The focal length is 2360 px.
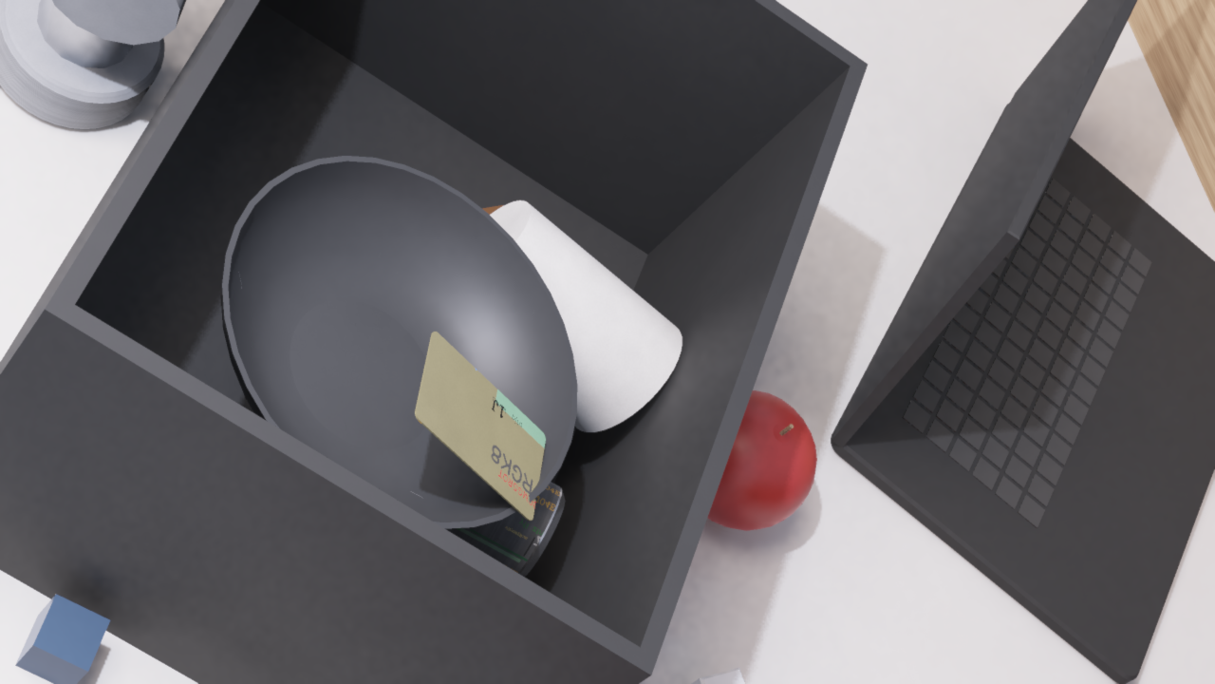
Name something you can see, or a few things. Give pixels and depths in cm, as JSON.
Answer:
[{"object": "cube", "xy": [63, 642], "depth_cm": 110.1}, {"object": "laptop", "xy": [1052, 373], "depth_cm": 153.6}]

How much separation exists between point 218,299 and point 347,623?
25.8 cm

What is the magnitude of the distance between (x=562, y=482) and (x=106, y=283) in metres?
0.268

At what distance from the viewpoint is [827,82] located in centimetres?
127.1

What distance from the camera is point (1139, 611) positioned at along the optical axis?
1.481 m

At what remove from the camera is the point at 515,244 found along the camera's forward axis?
1.172 m

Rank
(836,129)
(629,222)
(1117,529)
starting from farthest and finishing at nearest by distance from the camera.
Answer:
(1117,529)
(629,222)
(836,129)

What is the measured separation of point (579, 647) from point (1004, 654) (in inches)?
18.86

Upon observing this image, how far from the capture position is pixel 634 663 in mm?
1019

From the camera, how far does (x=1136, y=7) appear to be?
1.757 m

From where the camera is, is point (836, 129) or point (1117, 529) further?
point (1117, 529)

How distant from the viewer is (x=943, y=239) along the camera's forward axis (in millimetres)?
1513

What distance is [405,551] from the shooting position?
100.7cm

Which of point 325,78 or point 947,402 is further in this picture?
point 947,402

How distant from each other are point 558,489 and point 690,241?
0.235m

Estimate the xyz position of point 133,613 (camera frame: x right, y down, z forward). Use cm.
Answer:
(-22.6, 12.9, 112.4)

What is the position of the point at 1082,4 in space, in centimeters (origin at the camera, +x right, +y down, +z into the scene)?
(35.2, -25.0, 174.7)

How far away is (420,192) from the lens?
1160 mm
